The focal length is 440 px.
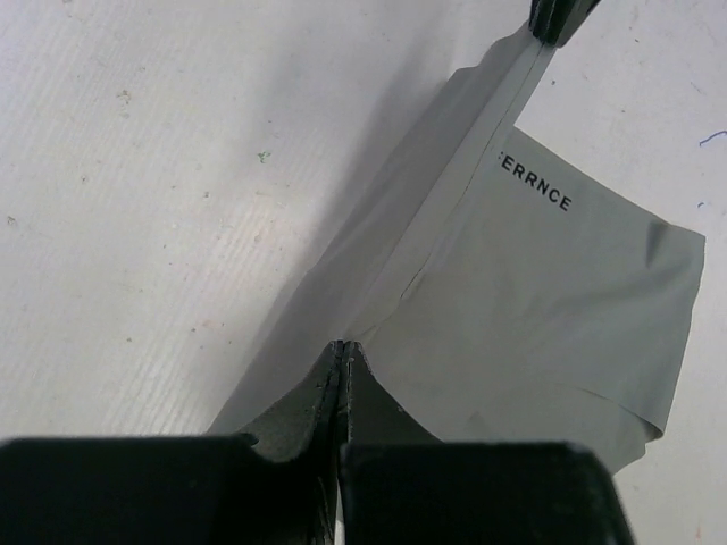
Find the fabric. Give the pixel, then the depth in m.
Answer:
[534,295], 0.244 m

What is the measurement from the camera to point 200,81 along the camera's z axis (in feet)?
0.695

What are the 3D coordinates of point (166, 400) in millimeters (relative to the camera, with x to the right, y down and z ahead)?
(-94, 57, 202)

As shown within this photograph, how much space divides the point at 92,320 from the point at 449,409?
0.176 m

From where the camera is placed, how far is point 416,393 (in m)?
0.227

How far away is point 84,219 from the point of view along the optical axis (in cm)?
19.9

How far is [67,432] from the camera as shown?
0.193m

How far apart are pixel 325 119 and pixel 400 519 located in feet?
0.714

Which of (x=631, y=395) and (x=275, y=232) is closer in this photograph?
(x=275, y=232)

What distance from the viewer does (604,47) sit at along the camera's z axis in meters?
0.262

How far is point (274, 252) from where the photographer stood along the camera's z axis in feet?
0.707

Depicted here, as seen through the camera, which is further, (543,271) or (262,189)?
(543,271)

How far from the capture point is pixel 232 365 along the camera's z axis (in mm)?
209

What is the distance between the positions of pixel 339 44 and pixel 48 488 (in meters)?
0.238

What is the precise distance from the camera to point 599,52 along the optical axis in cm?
26.1

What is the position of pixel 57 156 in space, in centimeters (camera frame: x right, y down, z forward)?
(-14.1, -5.4, 19.7)

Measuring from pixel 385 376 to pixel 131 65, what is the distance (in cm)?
19.3

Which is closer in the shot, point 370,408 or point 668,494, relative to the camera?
point 370,408
